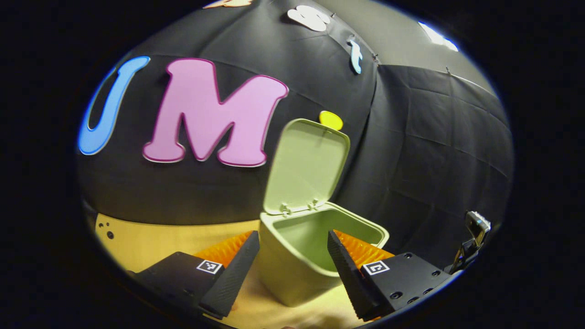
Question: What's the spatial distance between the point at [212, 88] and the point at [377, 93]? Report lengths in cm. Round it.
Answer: 94

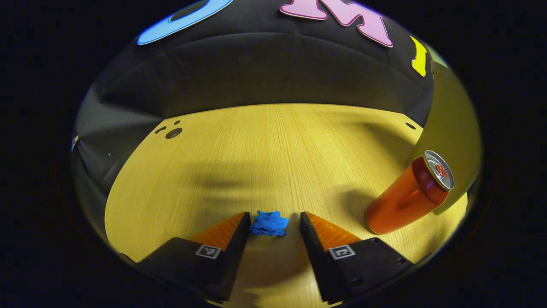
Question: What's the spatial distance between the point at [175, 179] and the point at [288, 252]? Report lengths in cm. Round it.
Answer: 21

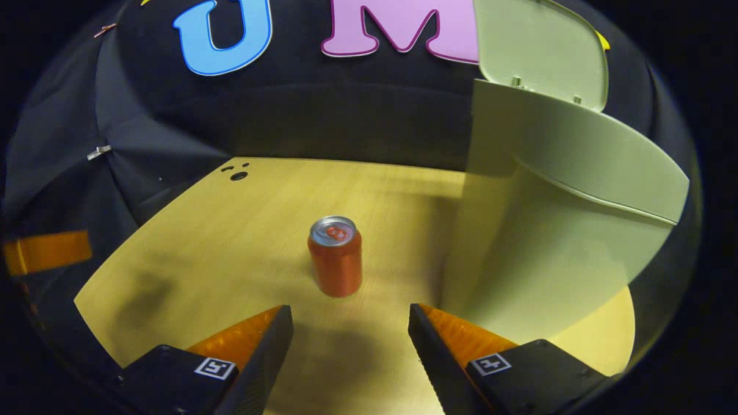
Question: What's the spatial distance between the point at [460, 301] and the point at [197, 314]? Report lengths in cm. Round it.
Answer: 35

